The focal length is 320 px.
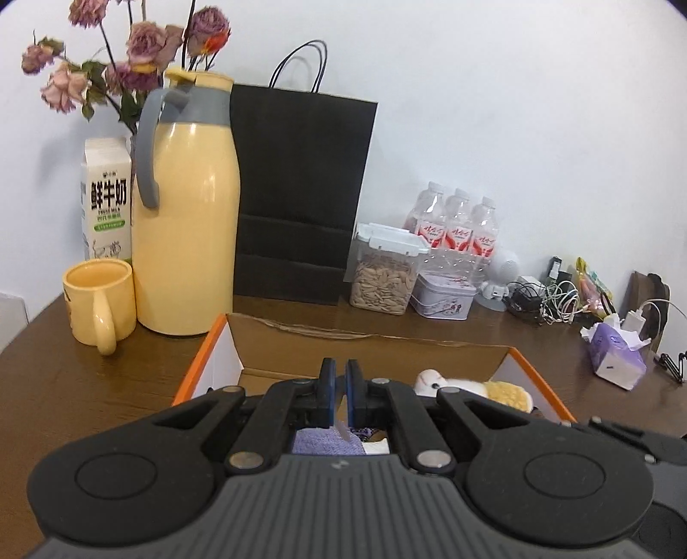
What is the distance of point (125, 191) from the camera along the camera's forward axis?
378mm

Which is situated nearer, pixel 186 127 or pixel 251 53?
pixel 186 127

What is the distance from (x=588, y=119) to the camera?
0.566 meters

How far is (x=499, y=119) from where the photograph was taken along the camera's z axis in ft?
1.825

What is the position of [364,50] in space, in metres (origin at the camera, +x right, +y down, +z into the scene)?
(0.043, -0.438, 0.476)

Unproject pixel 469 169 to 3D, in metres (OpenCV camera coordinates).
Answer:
(0.265, -0.243, 0.595)

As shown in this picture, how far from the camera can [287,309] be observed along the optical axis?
1.625 ft

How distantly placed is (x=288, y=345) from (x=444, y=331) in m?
0.305

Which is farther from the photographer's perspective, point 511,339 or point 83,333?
point 511,339

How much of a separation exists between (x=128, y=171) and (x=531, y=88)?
2.663 ft

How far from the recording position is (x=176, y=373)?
0.304 m

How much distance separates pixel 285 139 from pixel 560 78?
689 mm

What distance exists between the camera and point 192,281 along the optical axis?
1.141 feet

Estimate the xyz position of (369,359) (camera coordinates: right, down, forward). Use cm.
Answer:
(3.0, 7.6, 33.3)

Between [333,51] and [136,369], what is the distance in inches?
23.17

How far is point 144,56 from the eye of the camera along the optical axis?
26.1 centimetres

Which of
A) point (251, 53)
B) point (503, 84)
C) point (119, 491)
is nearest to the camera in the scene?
point (119, 491)

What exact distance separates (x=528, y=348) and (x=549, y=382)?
11.1cm

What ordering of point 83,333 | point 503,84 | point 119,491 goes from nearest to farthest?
point 119,491 → point 83,333 → point 503,84

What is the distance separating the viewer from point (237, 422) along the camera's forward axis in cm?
8.4

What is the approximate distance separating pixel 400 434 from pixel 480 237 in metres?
0.616

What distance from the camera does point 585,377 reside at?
1.425 ft

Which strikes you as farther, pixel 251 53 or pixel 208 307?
pixel 251 53
